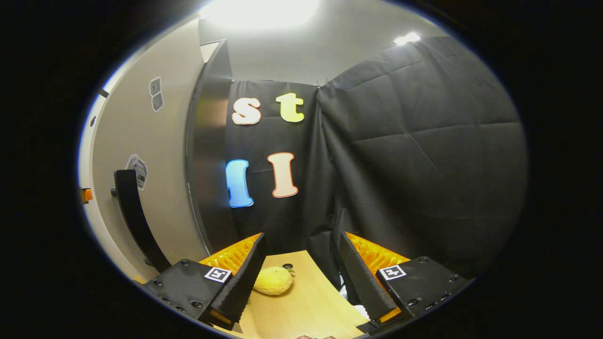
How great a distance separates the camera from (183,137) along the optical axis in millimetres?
232

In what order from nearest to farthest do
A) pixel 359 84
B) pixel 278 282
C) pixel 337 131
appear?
pixel 278 282, pixel 359 84, pixel 337 131

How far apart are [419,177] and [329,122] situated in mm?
707

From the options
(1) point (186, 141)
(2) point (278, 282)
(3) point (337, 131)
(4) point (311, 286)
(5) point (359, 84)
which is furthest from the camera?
(3) point (337, 131)

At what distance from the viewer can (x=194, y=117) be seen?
23.8 cm

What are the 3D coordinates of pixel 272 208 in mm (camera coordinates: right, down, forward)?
(-186, 254, 914)

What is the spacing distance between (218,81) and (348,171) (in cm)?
79.4

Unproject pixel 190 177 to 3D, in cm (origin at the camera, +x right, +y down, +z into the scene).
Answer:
(-22.9, 1.1, 24.6)

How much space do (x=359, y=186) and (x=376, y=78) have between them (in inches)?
26.54

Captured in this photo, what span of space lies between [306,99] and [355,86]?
0.428m

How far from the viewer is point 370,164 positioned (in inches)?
26.86

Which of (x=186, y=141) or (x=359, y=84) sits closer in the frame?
(x=186, y=141)

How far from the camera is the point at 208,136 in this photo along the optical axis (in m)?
0.339

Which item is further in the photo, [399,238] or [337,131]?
[337,131]

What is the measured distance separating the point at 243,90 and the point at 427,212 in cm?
128.8

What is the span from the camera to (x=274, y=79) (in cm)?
95.4

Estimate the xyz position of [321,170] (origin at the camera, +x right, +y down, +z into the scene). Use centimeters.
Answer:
(13.0, -1.7, 100.2)

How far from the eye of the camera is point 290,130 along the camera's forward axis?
0.970 metres

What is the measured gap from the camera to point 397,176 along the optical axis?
0.549 metres

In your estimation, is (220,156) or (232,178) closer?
(220,156)

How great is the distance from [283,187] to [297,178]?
0.367 feet

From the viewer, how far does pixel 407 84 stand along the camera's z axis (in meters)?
0.425

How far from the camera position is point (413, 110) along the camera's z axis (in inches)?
17.15
